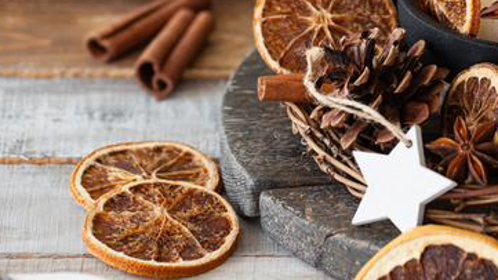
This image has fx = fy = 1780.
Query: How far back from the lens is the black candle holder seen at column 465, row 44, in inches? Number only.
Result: 26.8
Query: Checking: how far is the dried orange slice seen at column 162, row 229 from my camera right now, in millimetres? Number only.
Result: 672
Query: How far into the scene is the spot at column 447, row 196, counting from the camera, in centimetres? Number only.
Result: 64.9
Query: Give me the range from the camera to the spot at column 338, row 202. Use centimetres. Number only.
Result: 67.3
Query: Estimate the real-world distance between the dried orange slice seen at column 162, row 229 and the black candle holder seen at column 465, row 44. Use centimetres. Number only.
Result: 13.4
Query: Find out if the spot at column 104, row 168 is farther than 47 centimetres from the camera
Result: yes
